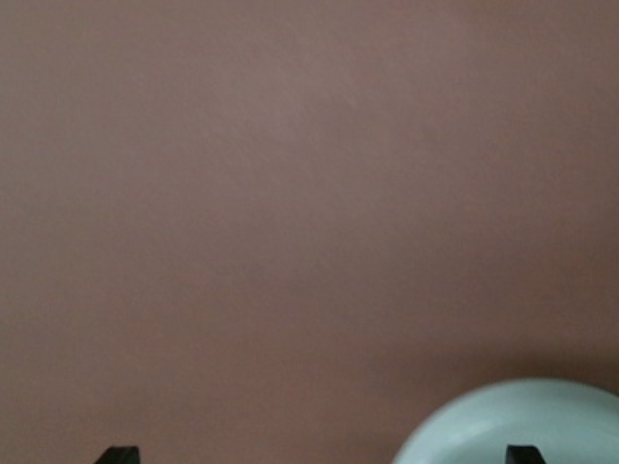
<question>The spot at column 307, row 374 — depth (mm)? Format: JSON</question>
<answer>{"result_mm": 354}</answer>
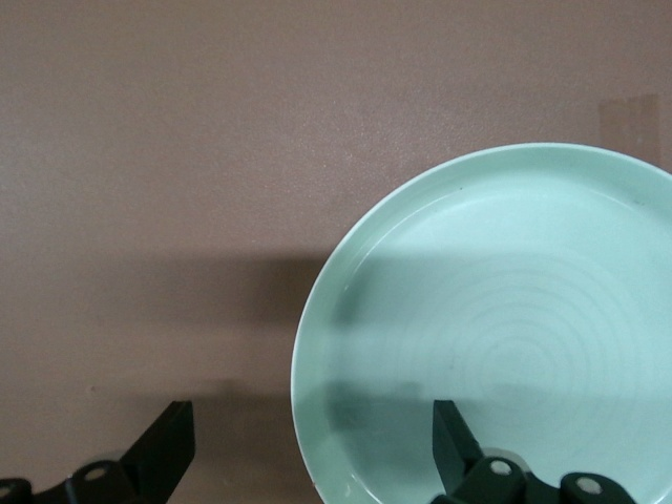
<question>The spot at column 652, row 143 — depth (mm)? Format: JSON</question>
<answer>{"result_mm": 160}</answer>
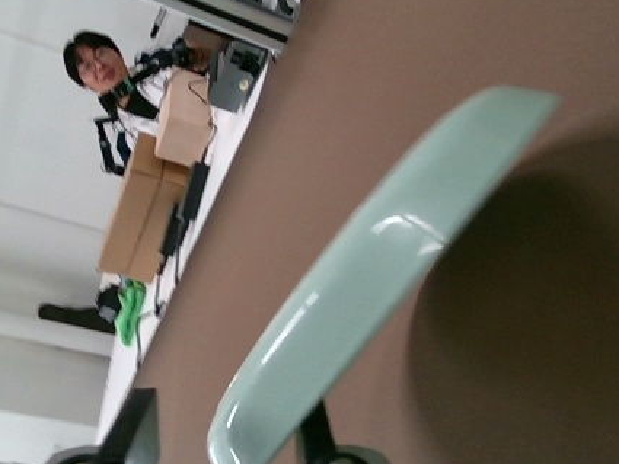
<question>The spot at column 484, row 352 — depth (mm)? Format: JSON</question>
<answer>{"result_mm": 249}</answer>
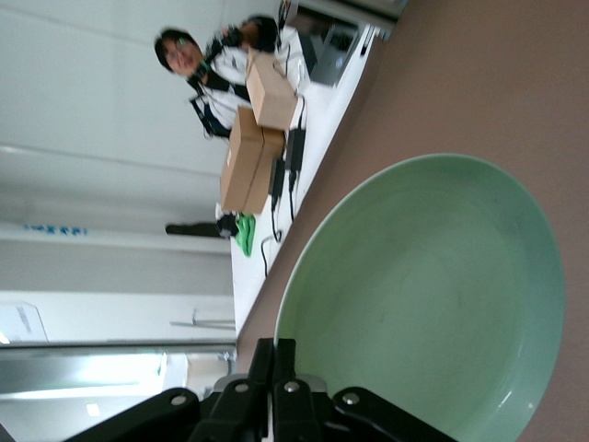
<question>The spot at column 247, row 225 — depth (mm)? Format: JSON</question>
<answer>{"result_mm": 1285}</answer>
